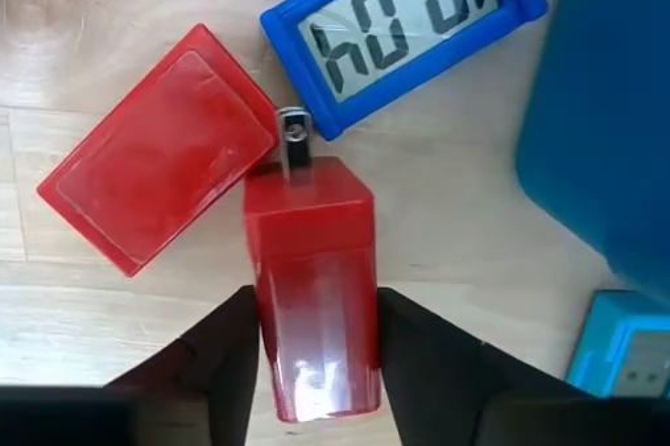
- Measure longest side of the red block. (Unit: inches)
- 2.5 inches
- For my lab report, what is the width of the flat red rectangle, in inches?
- 1.4 inches
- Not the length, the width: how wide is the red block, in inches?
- 1.0 inches
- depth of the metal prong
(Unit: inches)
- 4.3 inches
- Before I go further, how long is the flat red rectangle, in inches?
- 2.5 inches
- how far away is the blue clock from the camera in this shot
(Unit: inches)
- 4.3 inches
